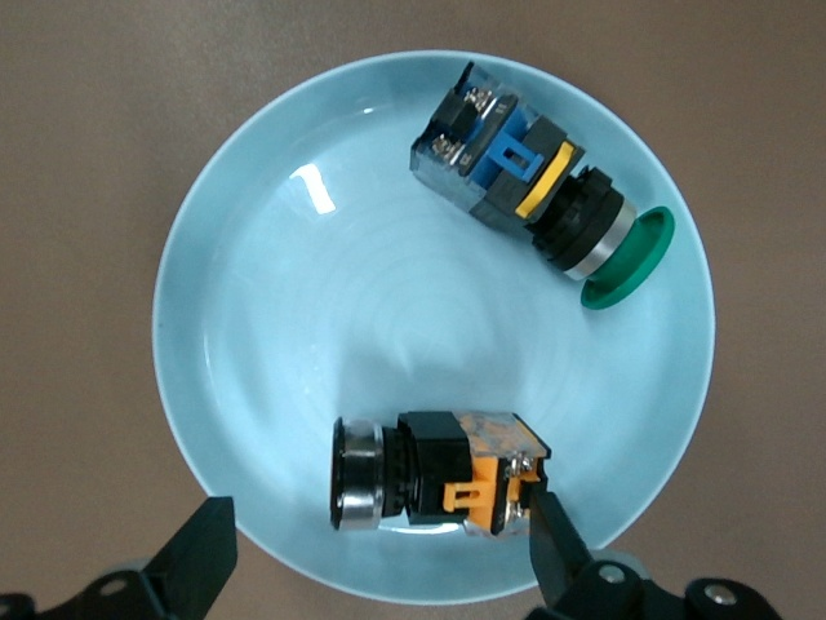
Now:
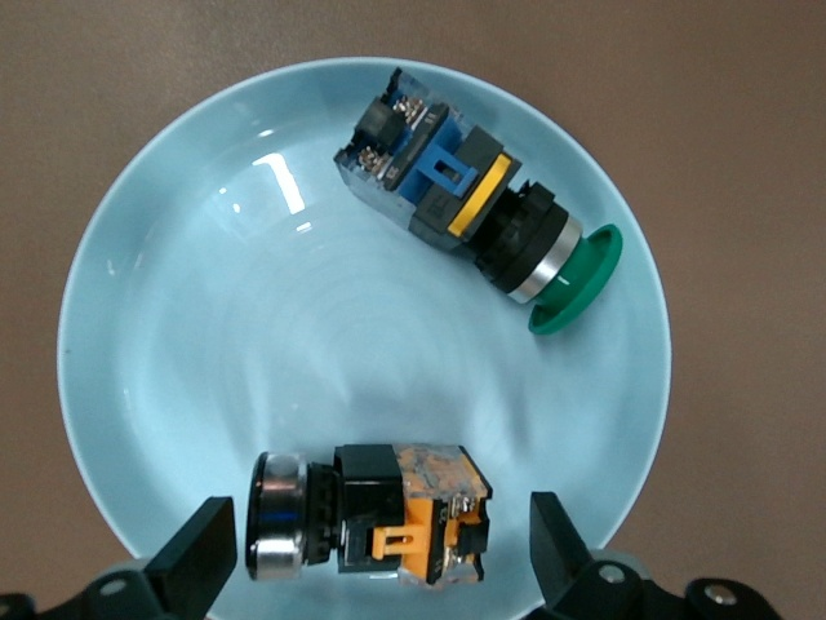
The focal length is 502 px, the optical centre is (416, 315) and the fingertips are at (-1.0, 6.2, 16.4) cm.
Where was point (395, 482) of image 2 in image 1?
[462, 443]
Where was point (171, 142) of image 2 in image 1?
[252, 132]
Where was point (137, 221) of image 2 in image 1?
[219, 207]
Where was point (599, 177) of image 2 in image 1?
[651, 162]
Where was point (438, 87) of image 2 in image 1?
[507, 79]
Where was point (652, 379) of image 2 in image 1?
[695, 355]
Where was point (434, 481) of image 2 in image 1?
[496, 442]
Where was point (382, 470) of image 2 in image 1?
[449, 433]
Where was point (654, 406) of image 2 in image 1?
[697, 382]
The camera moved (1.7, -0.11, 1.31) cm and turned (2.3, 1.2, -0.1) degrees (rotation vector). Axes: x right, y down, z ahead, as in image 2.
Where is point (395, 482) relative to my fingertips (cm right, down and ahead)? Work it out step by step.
Match in image 1: (462, 443)
Lens distortion: small
Corrected for the turn = (462, 443) rotated by (-2.3, -1.2, 0.1) degrees = (452, 465)
Parallax in x = 452 - 395 = 57 px
Pixels from centre = 452 - 416 = 36 px
Depth = (focal length * move right - pixels from centre * move ahead) / parallax = (502 * 1.7 - 36 * 1.31) / 57 = (853.4 - 47.16) / 57 = 806.24 / 57 = 14.1 cm
Right of the camera = (x - centre x) * depth / focal length = (395 - 416) * 14.1 / 502 = -0.6 cm
Down from the camera = (y - centre y) * depth / focal length = (482 - 315) * 14.1 / 502 = 4.7 cm
Offset = (right, down, depth) - fingertips = (-0.6, 4.7, 14.1) - (-1.0, 6.2, 16.4) = (0.4, -1.5, -2.3) cm
If I closed now, would that point be between the fingertips? maybe
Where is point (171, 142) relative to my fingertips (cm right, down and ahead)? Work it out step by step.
Match in image 1: (252, 132)
Lens distortion: small
Corrected for the turn = (252, 132) rotated by (-2.3, -1.2, 0.1) degrees = (243, 153)
Parallax in x = 243 - 171 = 72 px
Pixels from centre = 243 - 416 = -173 px
Depth = (focal length * move right - pixels from centre * move ahead) / parallax = (502 * 1.7 - (-173) * 1.31) / 72 = (853.4 - (-226.63)) / 72 = 1080.03 / 72 = 15.0 cm
Right of the camera = (x - centre x) * depth / focal length = (171 - 416) * 15.0 / 502 = -7.3 cm
Down from the camera = (y - centre y) * depth / focal length = (142 - 315) * 15.0 / 502 = -5.2 cm
Offset = (right, down, depth) - fingertips = (-7.3, -5.2, 15.0) - (-1.0, 6.2, 16.4) = (-6.3, -11.4, -1.4) cm
If I closed now, would that point be between the fingertips? no
